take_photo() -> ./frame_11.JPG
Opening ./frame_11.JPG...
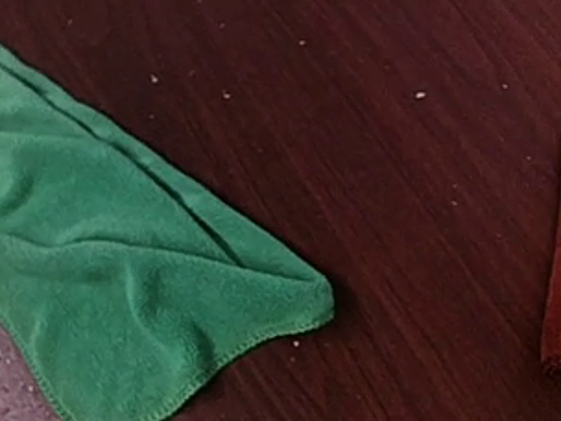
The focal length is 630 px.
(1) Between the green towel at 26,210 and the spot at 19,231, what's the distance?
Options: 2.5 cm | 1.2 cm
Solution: 1.2 cm
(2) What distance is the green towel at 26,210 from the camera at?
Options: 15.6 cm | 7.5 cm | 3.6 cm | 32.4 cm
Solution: 32.4 cm
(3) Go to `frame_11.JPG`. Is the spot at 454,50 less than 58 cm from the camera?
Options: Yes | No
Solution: Yes
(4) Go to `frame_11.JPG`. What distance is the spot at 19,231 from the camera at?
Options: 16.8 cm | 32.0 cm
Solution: 32.0 cm
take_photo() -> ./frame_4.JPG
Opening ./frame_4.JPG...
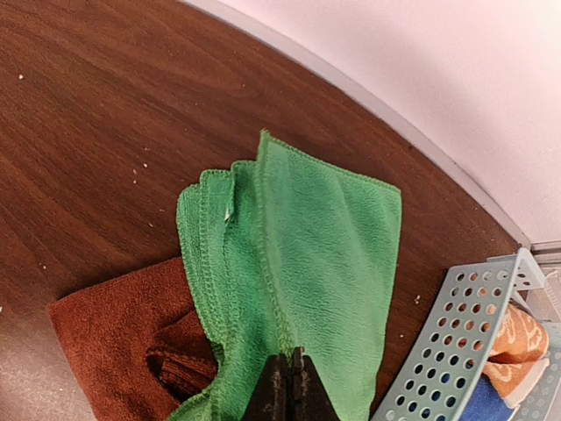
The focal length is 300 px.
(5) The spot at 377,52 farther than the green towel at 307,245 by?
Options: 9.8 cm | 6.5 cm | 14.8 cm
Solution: 6.5 cm
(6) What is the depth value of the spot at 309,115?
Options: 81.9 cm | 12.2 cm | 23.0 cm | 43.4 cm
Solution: 23.0 cm
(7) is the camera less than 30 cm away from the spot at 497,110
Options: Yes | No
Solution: Yes
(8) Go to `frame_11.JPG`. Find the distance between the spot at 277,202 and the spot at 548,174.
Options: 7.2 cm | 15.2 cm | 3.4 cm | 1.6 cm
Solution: 15.2 cm
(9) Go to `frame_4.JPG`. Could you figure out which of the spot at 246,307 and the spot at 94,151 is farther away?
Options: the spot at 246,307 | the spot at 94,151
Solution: the spot at 94,151
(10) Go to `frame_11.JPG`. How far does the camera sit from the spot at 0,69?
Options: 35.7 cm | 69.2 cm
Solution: 35.7 cm
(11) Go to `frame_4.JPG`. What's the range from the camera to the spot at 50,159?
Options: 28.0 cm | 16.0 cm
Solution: 16.0 cm
